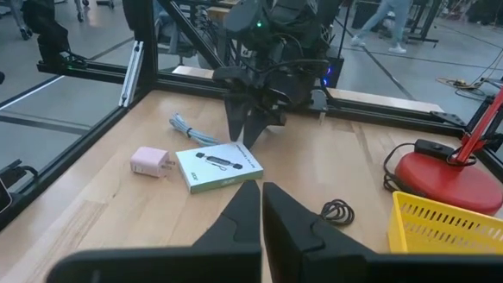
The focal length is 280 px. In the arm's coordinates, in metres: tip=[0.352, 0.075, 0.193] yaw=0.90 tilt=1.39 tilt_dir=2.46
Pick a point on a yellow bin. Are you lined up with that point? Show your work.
Yellow bin: at (433, 228)
Where the gripper would land if it went straight down: below the picture
Gap right in the picture ≈ 0.254 m
Gap up in the picture ≈ 0.175 m
Picture right, in the arm's axes = (cos(yaw), sin(yaw)) = (cos(0.90), sin(0.90)) = (0.622, 0.783)
Picture up, in the arm's axes = (-sin(yaw), cos(yaw)) = (-0.783, 0.622)
Move = gap right * picture right + gap up * picture up = 0.254 * (0.622, 0.783) + 0.175 * (-0.783, 0.622) = (0.021, 0.308) m
Goal = tip + move = (0.352, 0.075) + (0.021, 0.308) = (0.373, 0.383) m
Distance to move = sqrt(0.021^2 + 0.308^2) = 0.309 m
Lined up (within 0.02 m)? 0.309 >= 0.02, so no
